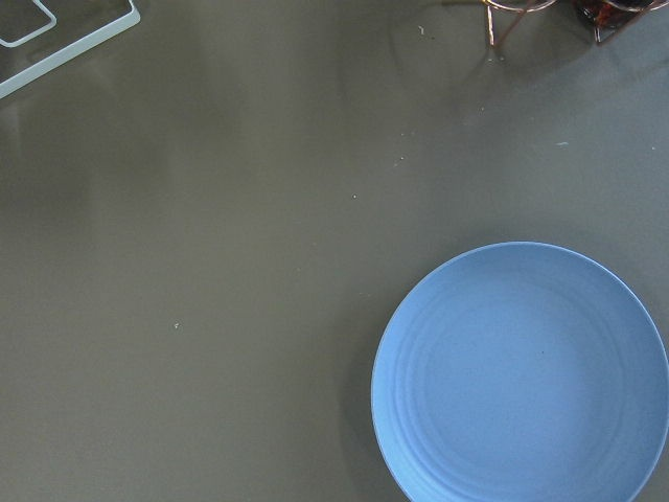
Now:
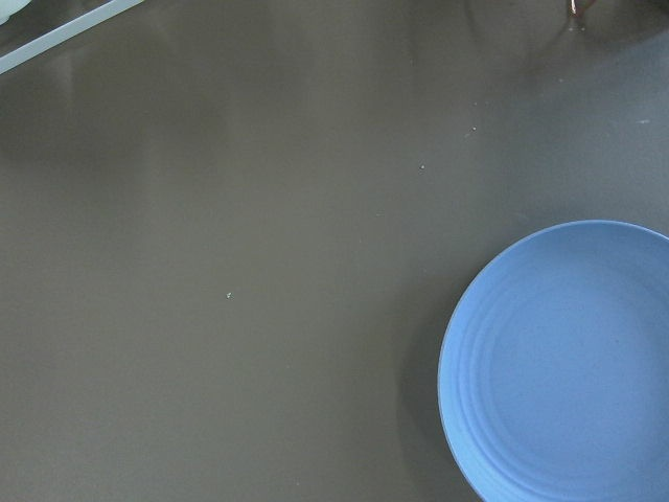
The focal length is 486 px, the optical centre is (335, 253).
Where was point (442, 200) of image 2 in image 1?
[375, 226]
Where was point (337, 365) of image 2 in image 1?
[281, 386]
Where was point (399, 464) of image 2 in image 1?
[343, 477]
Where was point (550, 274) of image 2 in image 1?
[477, 292]
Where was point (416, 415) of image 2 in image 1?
[357, 430]
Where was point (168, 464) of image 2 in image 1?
[126, 487]
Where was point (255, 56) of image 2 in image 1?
[193, 99]
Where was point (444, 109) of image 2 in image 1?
[373, 141]
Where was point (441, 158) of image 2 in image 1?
[372, 187]
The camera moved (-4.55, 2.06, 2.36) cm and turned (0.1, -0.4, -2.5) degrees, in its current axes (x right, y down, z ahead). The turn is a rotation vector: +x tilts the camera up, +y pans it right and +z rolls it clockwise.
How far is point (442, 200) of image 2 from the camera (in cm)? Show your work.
Same point in image 1: (375, 226)
Lens distortion: small
With the camera's turn undone = (375, 226) rotated by (-0.1, 0.4, 2.5) degrees = (380, 229)
Disparity in x = 380 − 442 = -62 px
Pixels from centre = 380 − 335 = 45 px
Depth = (focal length × move right − pixels from centre × move ahead) ÷ disparity = (486 × (-4.55) − 45 × 2.36) ÷ (-62) = (-2211.3 − 106.2) ÷ (-62) = -2317.5 ÷ (-62) = 37.4 cm
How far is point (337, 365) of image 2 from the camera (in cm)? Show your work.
Same point in image 1: (281, 386)
Lens distortion: small
With the camera's turn undone = (281, 386) rotated by (-0.1, 0.4, 2.5) degrees = (279, 384)
Disparity in x = 279 − 337 = -58 px
Pixels from centre = 279 − 335 = -56 px
Depth = (focal length × move right − pixels from centre × move ahead) ÷ disparity = (486 × (-4.55) − (-56) × 2.36) ÷ (-58) = (-2211.3 − (-132.16)) ÷ (-58) = -2079.14 ÷ (-58) = 35.8 cm
